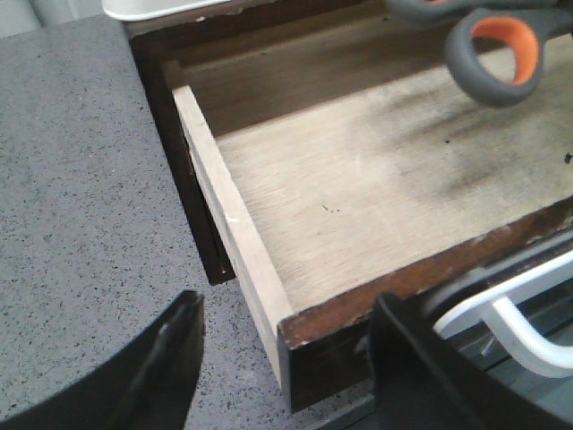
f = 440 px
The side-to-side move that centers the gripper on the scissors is 90 mm right.
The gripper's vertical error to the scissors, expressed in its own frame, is 74 mm up.
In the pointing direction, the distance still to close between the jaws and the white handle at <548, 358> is 21 mm.
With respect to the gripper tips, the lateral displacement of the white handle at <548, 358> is 87 mm right.
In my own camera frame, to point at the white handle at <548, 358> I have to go down.
